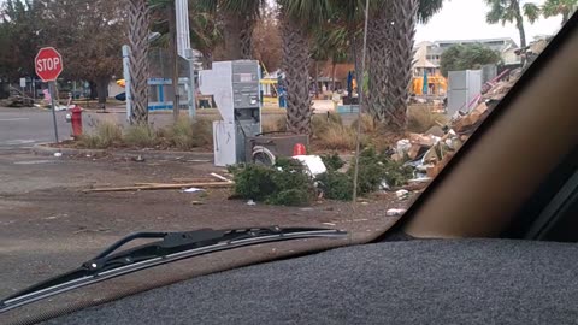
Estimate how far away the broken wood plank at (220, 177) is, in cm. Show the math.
Opposite edges: (210, 172), (232, 182)
Actual span ≈ 41.5 cm
Span in the image = √((232 − 210)² + (182 − 172)²) = 24 px
Focal length ≈ 700 px
Distance from the camera = focal length × actual span / span in the image = 700 × 41.5 / 24 = 1210.4 cm
